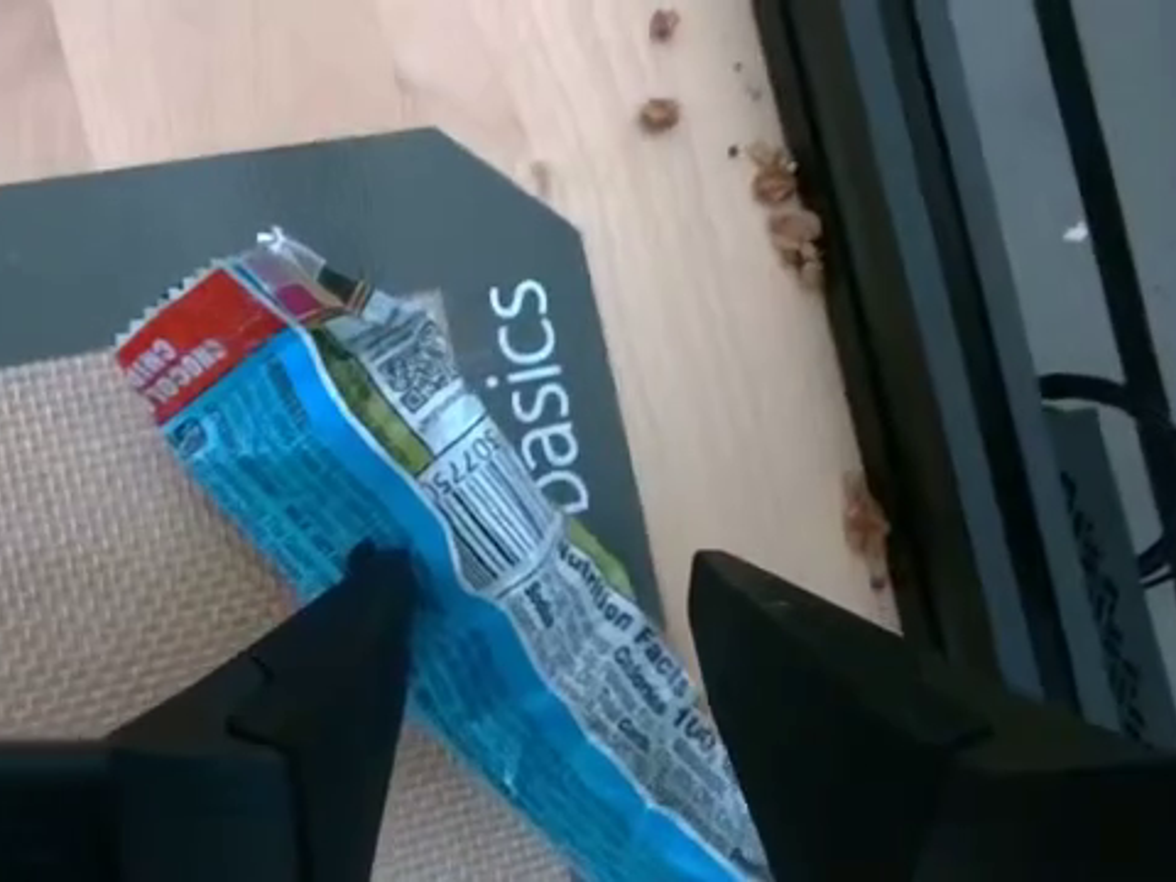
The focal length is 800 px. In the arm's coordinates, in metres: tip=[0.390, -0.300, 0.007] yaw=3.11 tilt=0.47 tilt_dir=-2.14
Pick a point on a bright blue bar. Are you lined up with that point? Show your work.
Bright blue bar: pixel (427, 552)
Where the gripper would land: (530, 572)
Gap right in the image ≈ -0.019 m
Gap up in the image ≈ 0.005 m
Image right, in the arm's axes = (cos(yaw), sin(yaw)) = (cos(3.11), sin(3.11)) = (-1.000, 0.032)
Image up, in the arm's axes = (-sin(yaw), cos(yaw)) = (-0.032, -1.000)
Move = gap right × image right + gap up × image up = -0.019 × (-1.000, 0.032) + 0.005 × (-0.032, -1.000) = (0.019, -0.006) m
Target = tip + move = (0.390, -0.300) + (0.019, -0.006) = (0.409, -0.306) m
Distance to move = √(0.019² + (-0.006)²) = 0.01992 m
Lined up (within 0.02 m)? 0.01992 < 0.02, so yes
